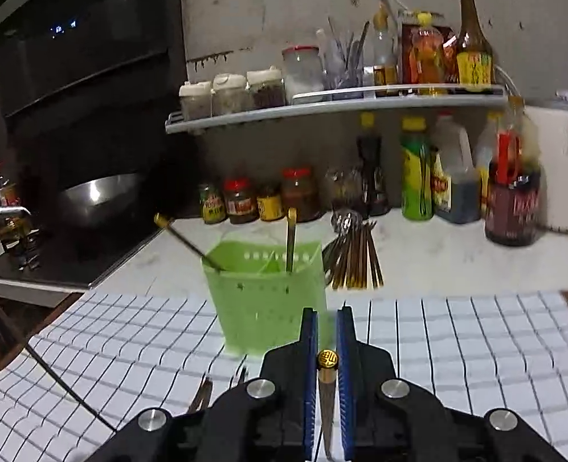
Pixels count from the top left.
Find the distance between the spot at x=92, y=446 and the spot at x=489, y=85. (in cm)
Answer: 91.0
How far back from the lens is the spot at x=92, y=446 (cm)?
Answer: 30.9
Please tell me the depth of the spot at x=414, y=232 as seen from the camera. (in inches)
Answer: 29.1
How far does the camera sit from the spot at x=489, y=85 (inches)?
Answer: 23.7
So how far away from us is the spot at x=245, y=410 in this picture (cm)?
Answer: 6.8
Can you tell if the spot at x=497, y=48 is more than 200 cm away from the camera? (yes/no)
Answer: No
